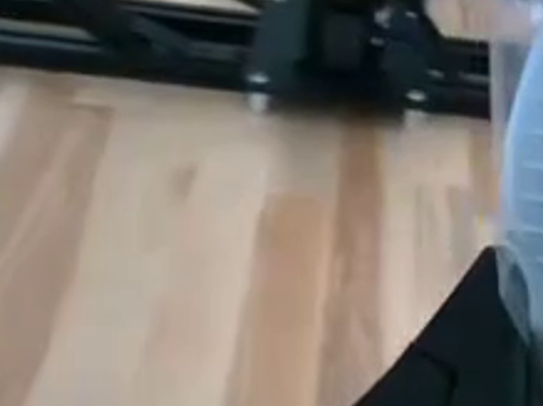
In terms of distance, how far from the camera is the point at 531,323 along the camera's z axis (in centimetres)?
8.0

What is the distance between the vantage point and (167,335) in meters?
0.43

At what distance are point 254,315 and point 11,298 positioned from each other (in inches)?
4.76

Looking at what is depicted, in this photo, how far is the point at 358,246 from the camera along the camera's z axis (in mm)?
480

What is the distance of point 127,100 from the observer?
568 mm

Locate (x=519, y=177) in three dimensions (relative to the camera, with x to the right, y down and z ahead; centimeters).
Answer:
(2.4, -0.2, 7.7)

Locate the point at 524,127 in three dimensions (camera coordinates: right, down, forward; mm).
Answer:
(24, -7, 75)

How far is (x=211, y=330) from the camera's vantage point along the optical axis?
0.44 m

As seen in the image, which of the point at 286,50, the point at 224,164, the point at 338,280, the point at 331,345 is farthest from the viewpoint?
the point at 286,50

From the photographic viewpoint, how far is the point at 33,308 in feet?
1.47

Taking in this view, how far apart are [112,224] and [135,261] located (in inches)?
1.23

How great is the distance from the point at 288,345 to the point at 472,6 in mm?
382

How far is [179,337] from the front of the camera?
43.3 centimetres

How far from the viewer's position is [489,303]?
84 mm

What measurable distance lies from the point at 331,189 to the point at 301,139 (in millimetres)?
49

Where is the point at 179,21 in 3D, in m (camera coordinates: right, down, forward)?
(-0.064, -0.133, 0.605)

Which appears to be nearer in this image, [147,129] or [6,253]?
[6,253]

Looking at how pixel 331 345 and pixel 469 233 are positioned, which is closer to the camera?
pixel 331 345

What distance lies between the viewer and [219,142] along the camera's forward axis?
54.1 cm

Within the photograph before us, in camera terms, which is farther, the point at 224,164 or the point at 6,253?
the point at 224,164

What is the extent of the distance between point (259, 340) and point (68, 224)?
132 mm

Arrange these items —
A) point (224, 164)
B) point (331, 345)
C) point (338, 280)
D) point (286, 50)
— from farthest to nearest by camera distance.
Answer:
point (286, 50)
point (224, 164)
point (338, 280)
point (331, 345)

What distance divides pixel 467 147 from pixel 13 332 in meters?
0.30
